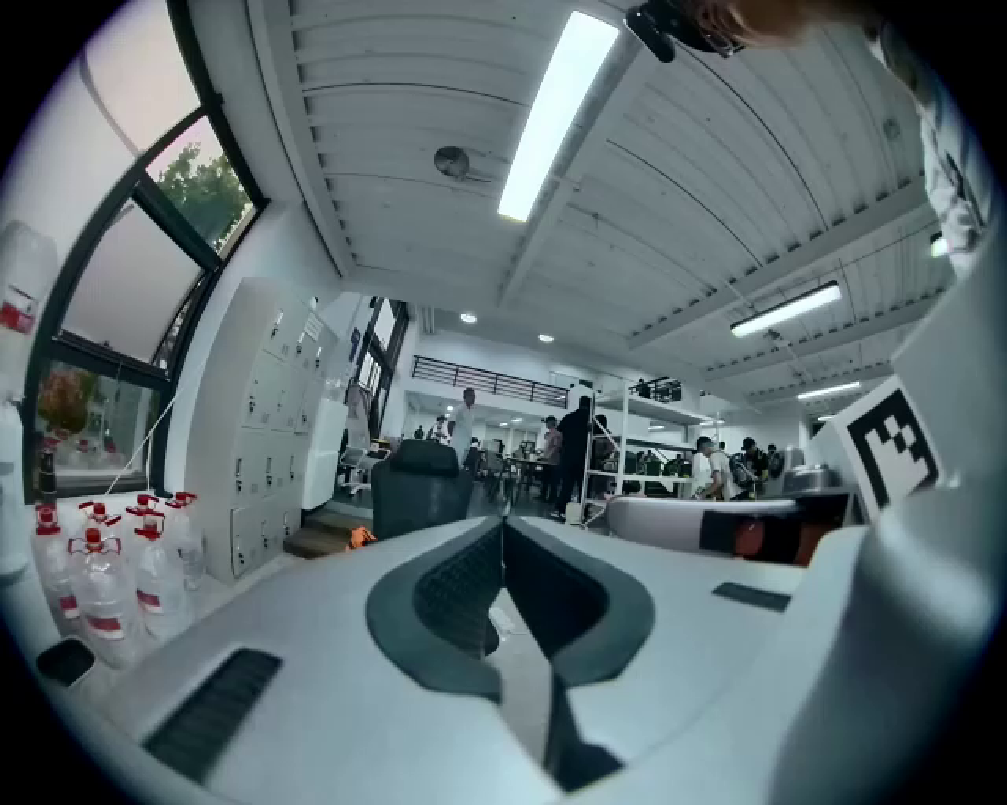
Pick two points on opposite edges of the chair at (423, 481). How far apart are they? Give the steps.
True span: about 49.3 cm
Edges: (372, 495), (467, 471)
Span in pixels = sqrt((467 - 372)^2 + (495 - 471)^2) = 98 px
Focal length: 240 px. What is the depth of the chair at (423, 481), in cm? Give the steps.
Distance = focal length * true span / span in pixels = 240 * 49.3 / 98 = 120.7 cm
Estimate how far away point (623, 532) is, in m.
0.118
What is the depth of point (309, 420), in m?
1.624
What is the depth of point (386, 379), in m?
5.076
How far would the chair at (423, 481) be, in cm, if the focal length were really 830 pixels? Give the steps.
Distance = focal length * true span / span in pixels = 830 * 49.3 / 98 = 417.5 cm
